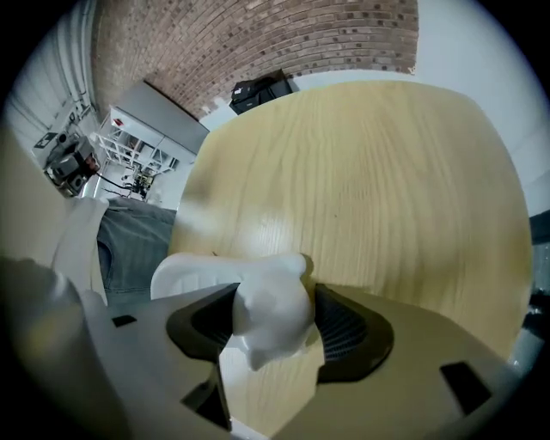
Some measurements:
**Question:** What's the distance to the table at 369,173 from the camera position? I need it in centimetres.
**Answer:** 10.7 cm

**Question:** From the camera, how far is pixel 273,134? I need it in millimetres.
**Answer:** 172 mm

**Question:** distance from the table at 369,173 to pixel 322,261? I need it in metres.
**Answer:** 0.097 m

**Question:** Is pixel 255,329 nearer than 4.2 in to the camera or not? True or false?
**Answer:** true

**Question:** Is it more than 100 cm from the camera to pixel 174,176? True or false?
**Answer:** true

